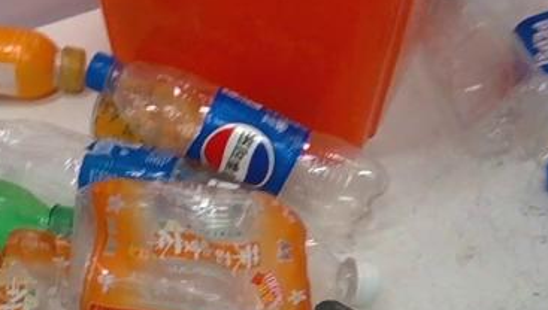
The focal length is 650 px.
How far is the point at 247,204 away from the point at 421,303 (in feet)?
0.471

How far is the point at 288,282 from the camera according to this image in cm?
39.1

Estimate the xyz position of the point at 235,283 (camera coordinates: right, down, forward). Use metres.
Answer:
(-0.023, 0.077, 0.386)

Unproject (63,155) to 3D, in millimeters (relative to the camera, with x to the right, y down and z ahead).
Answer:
(-159, -1, 475)

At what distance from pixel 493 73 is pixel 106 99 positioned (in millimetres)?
310

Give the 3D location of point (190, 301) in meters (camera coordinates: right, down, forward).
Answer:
(-0.048, 0.084, 0.365)

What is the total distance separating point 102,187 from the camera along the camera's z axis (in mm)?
409

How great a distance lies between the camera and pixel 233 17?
1.585 ft

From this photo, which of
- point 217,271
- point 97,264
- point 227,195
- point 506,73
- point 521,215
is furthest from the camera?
point 506,73

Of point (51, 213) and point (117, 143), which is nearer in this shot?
point (51, 213)

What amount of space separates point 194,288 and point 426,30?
1.239ft

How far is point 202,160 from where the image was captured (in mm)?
477

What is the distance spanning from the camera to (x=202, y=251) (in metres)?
0.393

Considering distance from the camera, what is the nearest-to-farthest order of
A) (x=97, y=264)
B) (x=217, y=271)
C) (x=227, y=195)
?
(x=97, y=264) → (x=217, y=271) → (x=227, y=195)

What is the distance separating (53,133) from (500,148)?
1.168 feet

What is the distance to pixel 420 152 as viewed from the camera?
57.0 centimetres

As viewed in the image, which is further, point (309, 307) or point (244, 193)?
point (244, 193)

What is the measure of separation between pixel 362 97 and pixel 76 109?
0.260m

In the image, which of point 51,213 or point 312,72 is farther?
point 312,72

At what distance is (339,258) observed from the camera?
487 millimetres

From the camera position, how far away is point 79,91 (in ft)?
2.008

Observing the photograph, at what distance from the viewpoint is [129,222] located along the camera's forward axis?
394mm

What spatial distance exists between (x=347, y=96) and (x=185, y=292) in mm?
212
